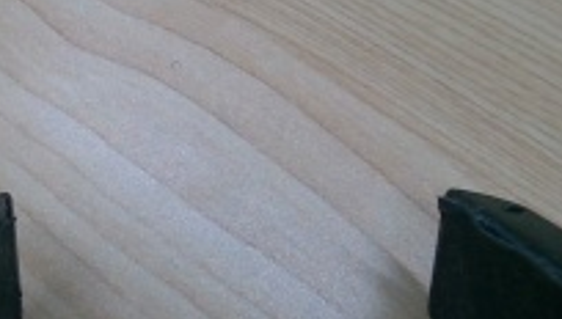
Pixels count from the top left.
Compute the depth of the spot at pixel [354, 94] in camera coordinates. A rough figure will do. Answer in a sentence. The distance from the camera to the spot at pixel [354, 94] is 14 centimetres.
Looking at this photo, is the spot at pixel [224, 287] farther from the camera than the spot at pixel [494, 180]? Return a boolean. False
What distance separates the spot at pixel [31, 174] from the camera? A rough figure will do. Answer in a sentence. Looking through the camera, the spot at pixel [31, 174] is about 11 centimetres away.
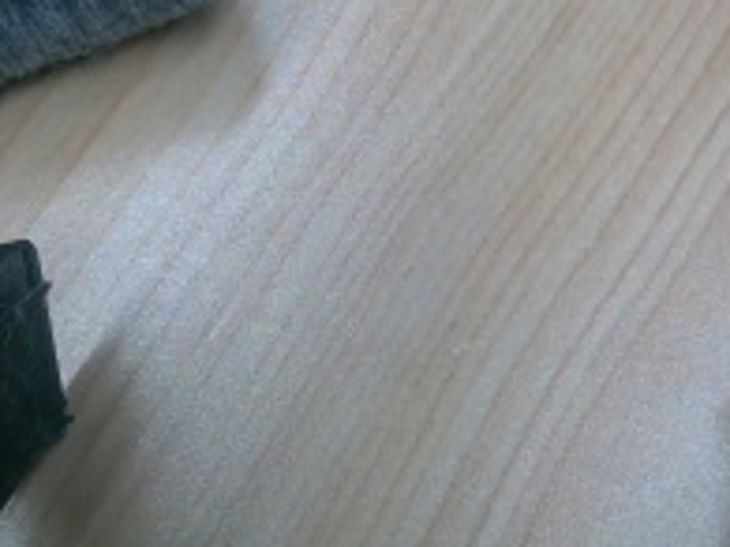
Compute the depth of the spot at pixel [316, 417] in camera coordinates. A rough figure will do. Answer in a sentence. The distance from the camera to the spot at pixel [316, 417] is 9 centimetres.
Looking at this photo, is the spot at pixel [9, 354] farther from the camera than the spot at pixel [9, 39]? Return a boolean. False
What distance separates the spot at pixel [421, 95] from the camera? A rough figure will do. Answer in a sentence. Looking through the camera, the spot at pixel [421, 95] is about 11 centimetres away.
